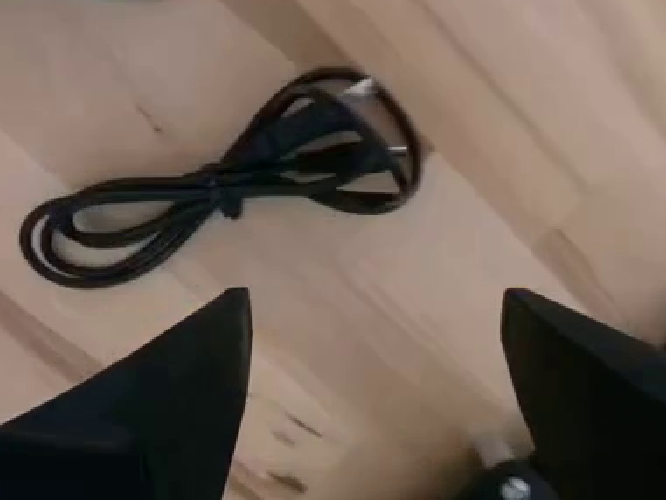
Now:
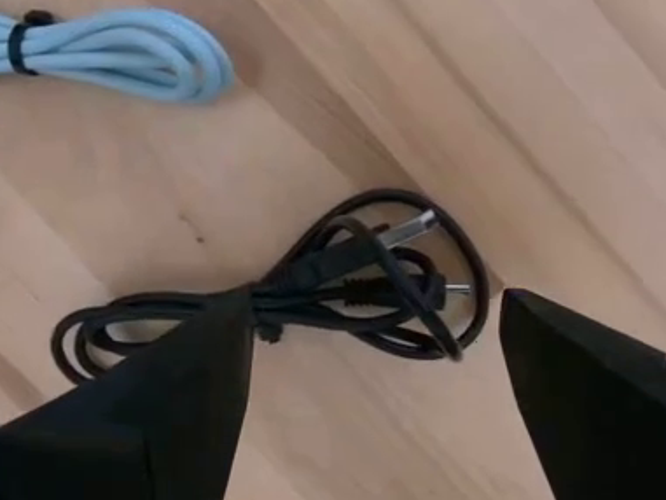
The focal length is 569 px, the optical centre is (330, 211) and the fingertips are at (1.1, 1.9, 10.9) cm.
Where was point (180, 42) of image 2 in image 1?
out of view
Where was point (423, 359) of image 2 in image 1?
[372, 213]
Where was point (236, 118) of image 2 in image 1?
[183, 8]
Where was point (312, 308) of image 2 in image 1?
[270, 179]
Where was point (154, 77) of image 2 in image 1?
out of view
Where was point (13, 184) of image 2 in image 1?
out of view
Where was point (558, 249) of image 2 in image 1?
[473, 110]
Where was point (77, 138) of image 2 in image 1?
[24, 38]
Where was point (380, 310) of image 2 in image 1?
[326, 175]
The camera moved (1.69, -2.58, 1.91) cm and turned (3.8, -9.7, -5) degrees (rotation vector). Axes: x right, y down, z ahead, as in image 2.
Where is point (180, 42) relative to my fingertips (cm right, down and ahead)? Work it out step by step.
Match in image 1: out of view, so can't triangulate
Estimated depth ≈ 14.0 cm
Right of the camera = (x - centre x) × depth / focal length = (180 - 330) × 14.0 / 569 = -3.7 cm
Down from the camera = (y - centre y) × depth / focal length = (42 - 211) × 14.0 / 569 = -4.2 cm
From the fingertips = (right, down, depth) - fingertips = (-3.7, -4.2, 14.0) - (1.1, 1.9, 10.9) = (-4.8, -6.1, 3.1) cm
If I closed now, would that point be between the fingertips? no
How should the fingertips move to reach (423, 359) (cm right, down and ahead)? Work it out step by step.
Match in image 1: (372, 213)
Lens distortion: small
Corrected for the turn = (372, 213) rotated by (-3.8, 9.7, 5) degrees = (469, 259)
Disparity in y = 259 - 359 = -100 px
Pixels from centre = 259 - 211 = 48 px
Depth = (focal length × move down - pixels from centre × move ahead) / disparity = (569 × (-2.58) - 48 × 1.91) / (-100) = (-1468.02 - 91.68) / (-100) = -1559.7 / (-100) = 15.6 cm
Right of the camera = (x - centre x) × depth / focal length = (423 - 330) × 15.6 / 569 = 2.5 cm
Down from the camera = (y - centre y) × depth / focal length = (359 - 211) × 15.6 / 569 = 4.1 cm
From the fingertips = (right, down, depth) - fingertips = (2.5, 4.1, 15.6) - (1.1, 1.9, 10.9) = (1.4, 2.2, 4.7) cm
If I closed now, would that point be between the fingertips? no
